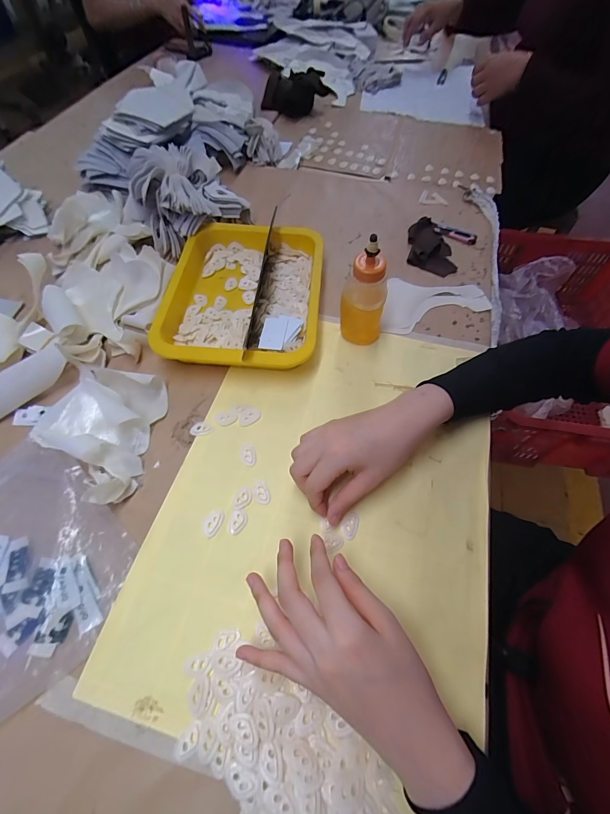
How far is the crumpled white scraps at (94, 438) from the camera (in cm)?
36.6
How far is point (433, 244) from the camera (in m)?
0.543
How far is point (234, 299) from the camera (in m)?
0.449
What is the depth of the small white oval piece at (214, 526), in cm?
33.5
